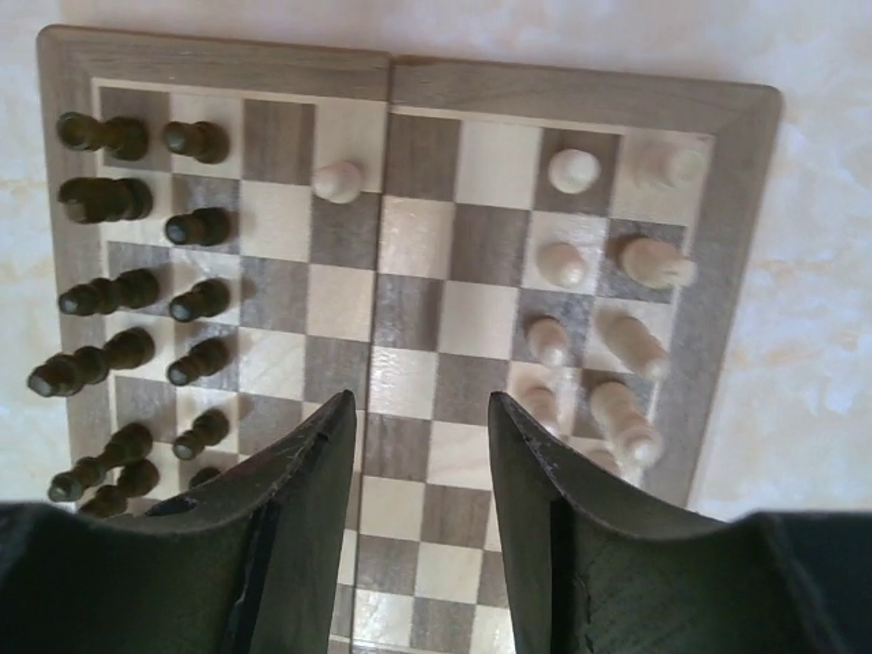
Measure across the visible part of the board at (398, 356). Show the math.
Actual size ≈ 28.6 cm
Edges: (61, 328), (715, 383)
Apparent size = √((715 − 61)² + (383 − 328)²) = 656 px
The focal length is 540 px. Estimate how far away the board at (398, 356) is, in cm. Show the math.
Depth = focal length × actual size / apparent size = 540 × 28.6 / 656 = 23.5 cm
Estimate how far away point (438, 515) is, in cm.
24.3
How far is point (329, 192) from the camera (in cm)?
18.6
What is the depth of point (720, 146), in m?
0.20
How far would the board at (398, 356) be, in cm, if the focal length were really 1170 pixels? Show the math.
Depth = focal length × actual size / apparent size = 1170 × 28.6 / 656 = 51.0 cm
